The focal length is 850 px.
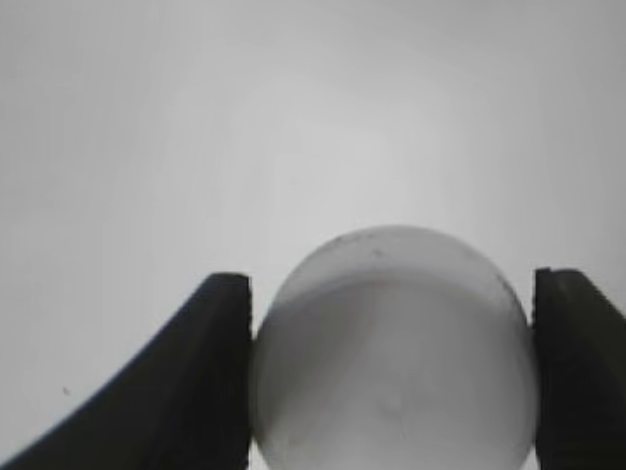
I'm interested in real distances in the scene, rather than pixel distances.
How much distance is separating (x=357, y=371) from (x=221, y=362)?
1.6 cm

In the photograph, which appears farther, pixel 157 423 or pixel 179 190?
pixel 179 190

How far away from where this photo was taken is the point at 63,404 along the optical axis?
1.019 feet

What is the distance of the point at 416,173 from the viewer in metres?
0.26

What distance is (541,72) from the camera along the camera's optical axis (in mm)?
244

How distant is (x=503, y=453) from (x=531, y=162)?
16.2 cm

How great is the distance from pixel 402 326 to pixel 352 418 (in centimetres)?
1.4

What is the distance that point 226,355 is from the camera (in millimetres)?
103

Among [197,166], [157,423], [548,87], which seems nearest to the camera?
[157,423]

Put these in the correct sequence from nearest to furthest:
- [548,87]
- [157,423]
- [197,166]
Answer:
[157,423] → [548,87] → [197,166]

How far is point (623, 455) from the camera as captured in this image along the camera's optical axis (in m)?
0.08

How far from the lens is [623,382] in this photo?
3.38 inches

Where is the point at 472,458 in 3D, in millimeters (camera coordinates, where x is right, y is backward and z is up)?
(20, -107, -27)

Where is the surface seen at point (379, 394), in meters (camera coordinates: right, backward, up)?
(0.008, -0.106, -0.019)

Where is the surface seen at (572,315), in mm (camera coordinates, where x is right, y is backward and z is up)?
(31, -99, -10)

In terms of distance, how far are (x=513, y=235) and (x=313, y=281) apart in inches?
6.65

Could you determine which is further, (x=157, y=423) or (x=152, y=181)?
(x=152, y=181)

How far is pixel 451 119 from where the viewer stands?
254mm

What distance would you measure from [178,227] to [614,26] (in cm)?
14.9

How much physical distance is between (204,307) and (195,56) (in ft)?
0.55

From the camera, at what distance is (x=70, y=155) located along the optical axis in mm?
277

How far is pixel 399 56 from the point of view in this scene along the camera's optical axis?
9.83 inches
